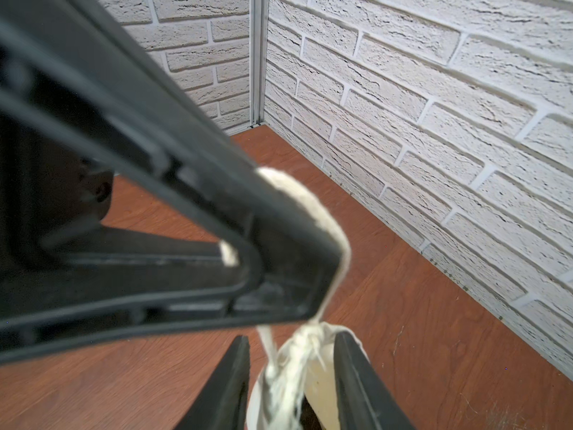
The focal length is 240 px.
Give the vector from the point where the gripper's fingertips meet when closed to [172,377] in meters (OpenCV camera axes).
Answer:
(-0.160, 0.159, 0.245)

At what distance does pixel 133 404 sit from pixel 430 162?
58.3cm

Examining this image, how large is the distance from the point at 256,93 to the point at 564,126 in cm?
67.6

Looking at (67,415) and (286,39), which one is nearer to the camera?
(67,415)

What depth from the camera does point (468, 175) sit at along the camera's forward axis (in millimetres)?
407

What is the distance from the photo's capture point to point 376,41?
0.437 m

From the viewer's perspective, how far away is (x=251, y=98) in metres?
0.752

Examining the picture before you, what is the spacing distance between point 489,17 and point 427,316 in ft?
1.435

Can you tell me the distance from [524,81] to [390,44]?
8.22 inches

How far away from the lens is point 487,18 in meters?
0.314

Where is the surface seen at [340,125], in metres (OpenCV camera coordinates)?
(0.130, -0.201, 0.571)

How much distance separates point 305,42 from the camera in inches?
21.97

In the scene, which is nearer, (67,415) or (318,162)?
(67,415)

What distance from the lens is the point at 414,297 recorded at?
0.452 meters

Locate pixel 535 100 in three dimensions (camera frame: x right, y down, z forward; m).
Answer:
(0.335, -0.143, 0.311)

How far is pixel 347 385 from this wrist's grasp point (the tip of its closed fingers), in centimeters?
2.4

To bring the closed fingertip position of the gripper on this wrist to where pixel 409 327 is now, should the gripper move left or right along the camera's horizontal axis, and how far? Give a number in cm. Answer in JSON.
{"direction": "right", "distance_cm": 21.1}

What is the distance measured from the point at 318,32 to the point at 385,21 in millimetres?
161

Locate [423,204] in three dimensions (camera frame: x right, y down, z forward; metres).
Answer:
(0.285, -0.021, 0.492)

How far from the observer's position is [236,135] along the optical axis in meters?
0.713

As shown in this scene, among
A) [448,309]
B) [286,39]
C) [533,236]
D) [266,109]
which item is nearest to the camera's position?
[533,236]

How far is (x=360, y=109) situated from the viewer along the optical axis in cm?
51.8

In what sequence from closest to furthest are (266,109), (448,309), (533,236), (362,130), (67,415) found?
(67,415) → (533,236) → (448,309) → (362,130) → (266,109)

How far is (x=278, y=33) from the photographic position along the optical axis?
608 millimetres

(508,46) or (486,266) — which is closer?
(508,46)

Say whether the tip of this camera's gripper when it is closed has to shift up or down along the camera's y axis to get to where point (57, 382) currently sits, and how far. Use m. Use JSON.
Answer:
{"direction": "down", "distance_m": 0.154}

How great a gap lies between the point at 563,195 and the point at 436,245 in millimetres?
211
